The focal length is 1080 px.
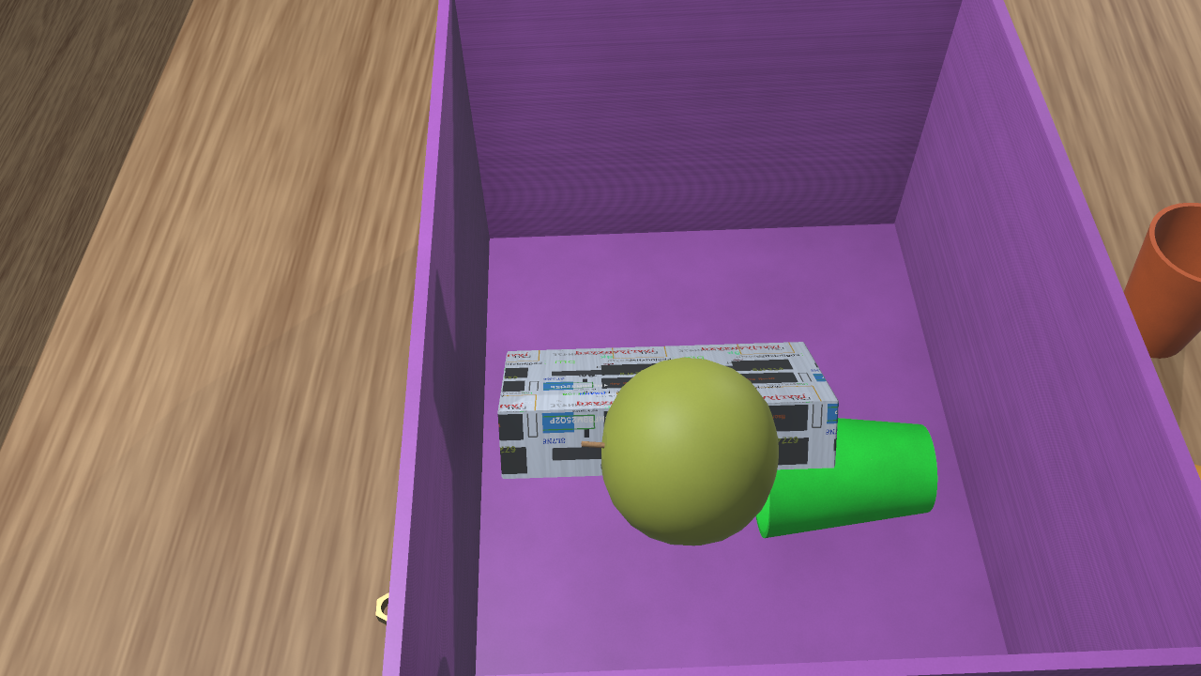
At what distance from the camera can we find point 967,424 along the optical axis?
0.635 meters

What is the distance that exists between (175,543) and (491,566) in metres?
0.188

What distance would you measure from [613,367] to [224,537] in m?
0.257

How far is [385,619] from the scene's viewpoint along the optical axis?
0.597 meters

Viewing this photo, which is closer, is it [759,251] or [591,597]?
[591,597]

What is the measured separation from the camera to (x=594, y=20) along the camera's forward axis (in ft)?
2.034

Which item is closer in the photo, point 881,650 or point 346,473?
point 881,650

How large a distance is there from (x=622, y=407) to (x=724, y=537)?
7.3 cm

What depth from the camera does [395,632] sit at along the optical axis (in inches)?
14.69

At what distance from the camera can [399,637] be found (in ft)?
1.221

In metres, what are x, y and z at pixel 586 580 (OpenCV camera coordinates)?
(-0.008, 0.138, 0.614)

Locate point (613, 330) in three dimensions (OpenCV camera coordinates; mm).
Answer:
(8, -5, 718)

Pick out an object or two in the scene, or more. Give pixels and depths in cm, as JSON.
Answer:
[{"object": "cup", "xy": [858, 482], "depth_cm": 58.3}]

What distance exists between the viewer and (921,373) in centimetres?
69.5

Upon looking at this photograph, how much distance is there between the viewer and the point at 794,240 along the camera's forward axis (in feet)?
2.502

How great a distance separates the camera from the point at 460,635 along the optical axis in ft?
1.726

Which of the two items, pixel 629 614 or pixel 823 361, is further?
pixel 823 361

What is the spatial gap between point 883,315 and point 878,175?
0.096 metres
